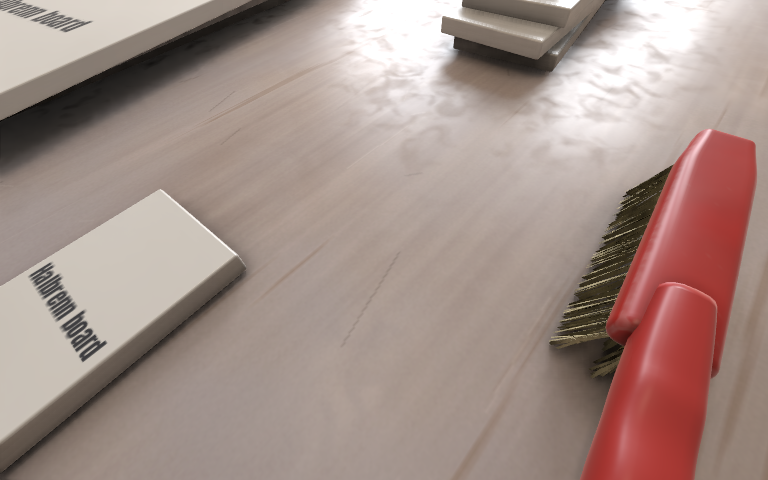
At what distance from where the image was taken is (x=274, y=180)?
0.273 m

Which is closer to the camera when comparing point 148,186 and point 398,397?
point 398,397

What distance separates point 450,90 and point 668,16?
0.338 metres

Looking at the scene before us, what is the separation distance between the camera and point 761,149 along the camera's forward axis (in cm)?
26.9

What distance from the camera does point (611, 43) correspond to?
388mm

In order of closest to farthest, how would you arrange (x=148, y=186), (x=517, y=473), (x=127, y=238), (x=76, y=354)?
(x=517, y=473) < (x=76, y=354) < (x=127, y=238) < (x=148, y=186)

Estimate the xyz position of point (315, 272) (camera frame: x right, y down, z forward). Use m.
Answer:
(-0.046, 0.022, 0.218)

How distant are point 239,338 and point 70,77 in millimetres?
318

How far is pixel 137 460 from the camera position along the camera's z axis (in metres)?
0.159

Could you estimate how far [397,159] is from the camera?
0.282 m

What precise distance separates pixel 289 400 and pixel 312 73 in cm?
34.7

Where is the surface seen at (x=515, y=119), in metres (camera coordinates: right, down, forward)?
(0.124, -0.114, 0.308)

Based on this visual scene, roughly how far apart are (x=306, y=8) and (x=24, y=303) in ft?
1.659

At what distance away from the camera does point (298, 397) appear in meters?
0.172

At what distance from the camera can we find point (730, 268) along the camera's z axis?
13.8 centimetres

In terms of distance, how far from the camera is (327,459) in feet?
0.510

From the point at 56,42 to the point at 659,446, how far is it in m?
0.540

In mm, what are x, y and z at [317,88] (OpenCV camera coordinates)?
(-73, -166, 358)

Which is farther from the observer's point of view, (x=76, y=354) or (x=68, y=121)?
(x=68, y=121)

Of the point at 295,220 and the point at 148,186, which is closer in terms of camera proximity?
the point at 295,220

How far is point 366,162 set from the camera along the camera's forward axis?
281 mm

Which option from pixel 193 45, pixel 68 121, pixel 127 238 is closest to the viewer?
pixel 127 238

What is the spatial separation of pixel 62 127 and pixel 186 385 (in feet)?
1.097
